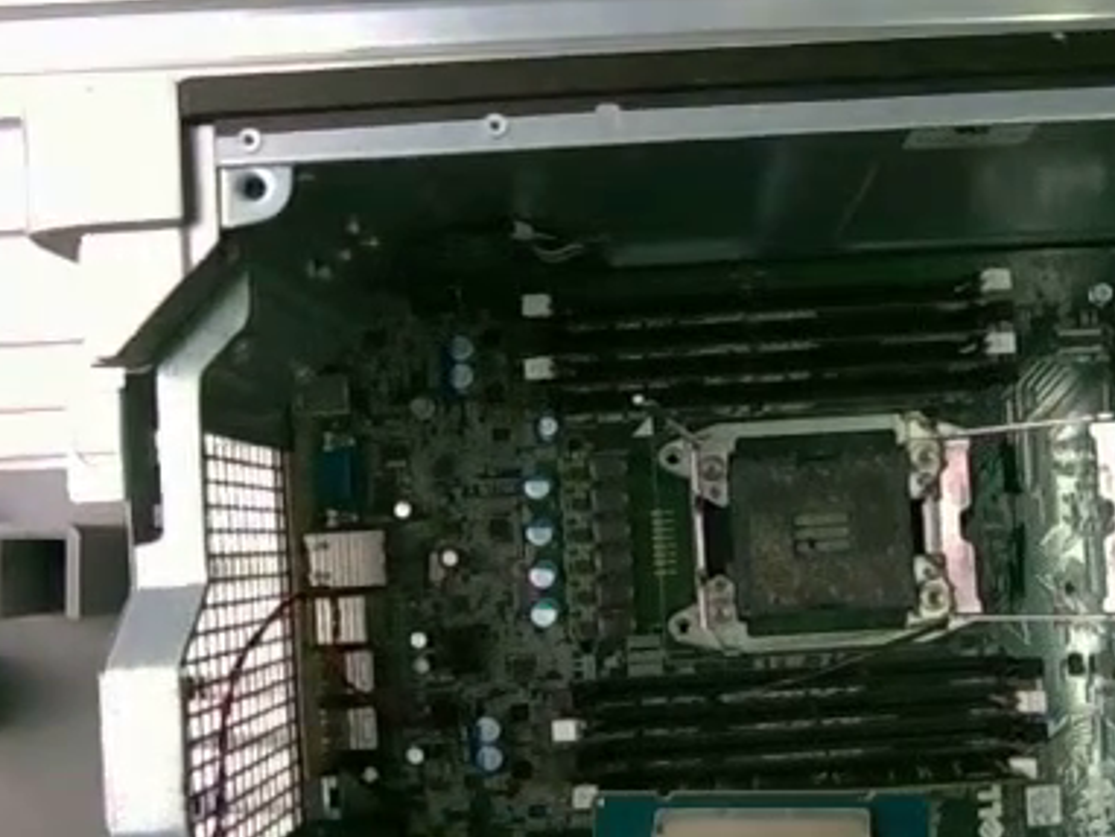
A gripper closing on the CPU socket needs an opening of about 9 cm.
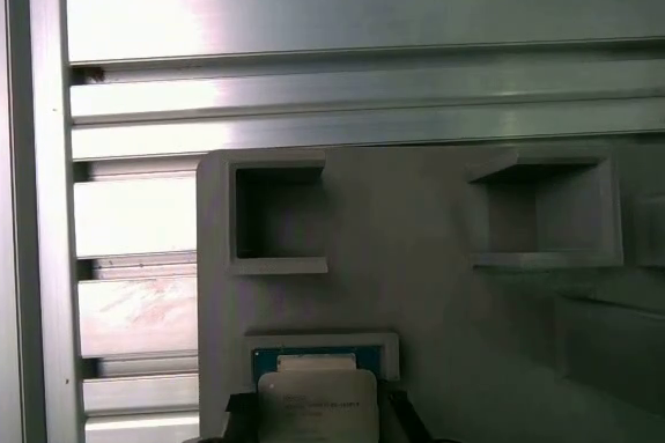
A gripper closing on the grey moulded block seen at [545, 212] needs an opening of about 5 cm.
